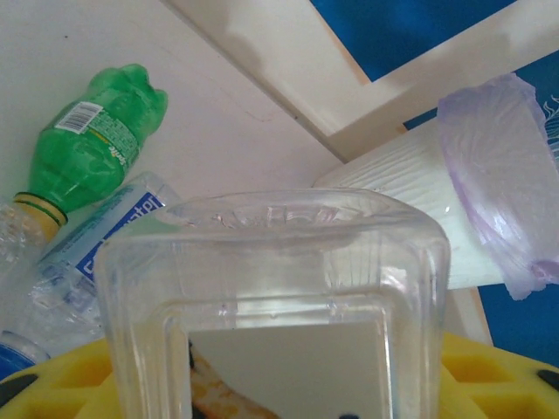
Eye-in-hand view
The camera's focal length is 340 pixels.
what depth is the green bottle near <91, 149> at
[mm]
~225 millimeters
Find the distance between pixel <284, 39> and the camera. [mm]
~509 millimeters
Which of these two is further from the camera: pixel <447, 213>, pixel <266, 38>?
pixel <266, 38>
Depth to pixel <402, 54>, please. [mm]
~528 millimeters
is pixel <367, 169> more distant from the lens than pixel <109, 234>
yes
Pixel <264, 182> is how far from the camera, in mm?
~464 millimeters
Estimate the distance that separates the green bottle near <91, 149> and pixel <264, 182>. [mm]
~260 millimeters
